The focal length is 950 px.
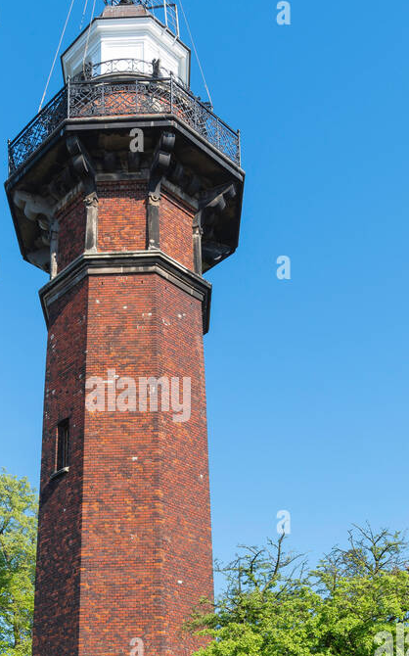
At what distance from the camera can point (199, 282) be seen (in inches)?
887

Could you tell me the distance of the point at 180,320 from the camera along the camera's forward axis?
2161cm

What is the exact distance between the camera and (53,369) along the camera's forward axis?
21.5m

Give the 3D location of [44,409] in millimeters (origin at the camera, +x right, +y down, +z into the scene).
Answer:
(-3648, 1852, 21416)

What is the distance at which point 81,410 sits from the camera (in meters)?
19.8

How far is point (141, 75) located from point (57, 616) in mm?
12696

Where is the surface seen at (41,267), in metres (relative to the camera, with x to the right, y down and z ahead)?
(-4.31, -1.58, 25.19)

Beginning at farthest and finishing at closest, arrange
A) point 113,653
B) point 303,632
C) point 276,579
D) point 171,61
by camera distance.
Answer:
point 171,61, point 276,579, point 113,653, point 303,632

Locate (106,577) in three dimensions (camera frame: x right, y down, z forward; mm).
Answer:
(-1906, 4838, 18025)

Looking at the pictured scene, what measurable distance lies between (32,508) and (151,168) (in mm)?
19971

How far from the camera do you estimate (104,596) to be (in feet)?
58.5

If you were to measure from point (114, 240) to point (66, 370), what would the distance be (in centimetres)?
317

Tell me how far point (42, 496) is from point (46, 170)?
7842 millimetres

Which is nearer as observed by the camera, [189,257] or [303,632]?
[303,632]

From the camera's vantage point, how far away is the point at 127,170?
73.4ft

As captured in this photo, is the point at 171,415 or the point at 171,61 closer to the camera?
the point at 171,415

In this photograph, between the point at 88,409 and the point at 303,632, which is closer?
the point at 303,632

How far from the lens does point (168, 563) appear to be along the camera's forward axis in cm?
1839

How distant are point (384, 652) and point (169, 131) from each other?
41.5 feet

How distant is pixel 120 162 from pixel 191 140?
168cm

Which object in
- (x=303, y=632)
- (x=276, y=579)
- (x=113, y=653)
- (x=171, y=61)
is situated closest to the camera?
(x=303, y=632)

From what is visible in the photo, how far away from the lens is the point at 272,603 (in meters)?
15.7

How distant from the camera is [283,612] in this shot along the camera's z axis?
49.8ft
